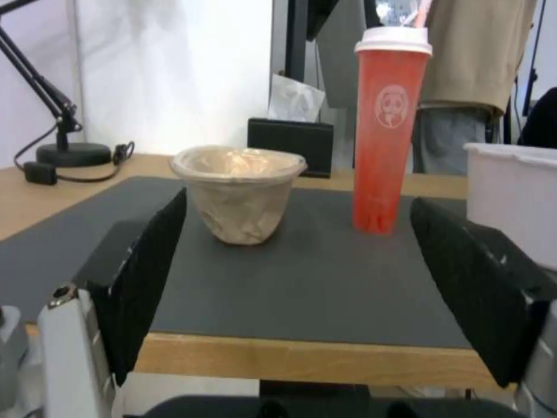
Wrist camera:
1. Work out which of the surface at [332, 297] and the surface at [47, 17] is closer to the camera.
The surface at [332, 297].
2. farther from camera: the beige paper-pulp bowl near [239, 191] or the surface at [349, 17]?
The surface at [349, 17].
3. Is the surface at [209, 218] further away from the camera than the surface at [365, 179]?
Nope.
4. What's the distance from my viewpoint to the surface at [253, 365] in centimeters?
20.7 centimeters.
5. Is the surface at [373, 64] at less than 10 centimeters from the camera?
Nope.
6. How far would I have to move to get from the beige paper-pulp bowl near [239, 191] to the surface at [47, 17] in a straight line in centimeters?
84.0 centimeters.
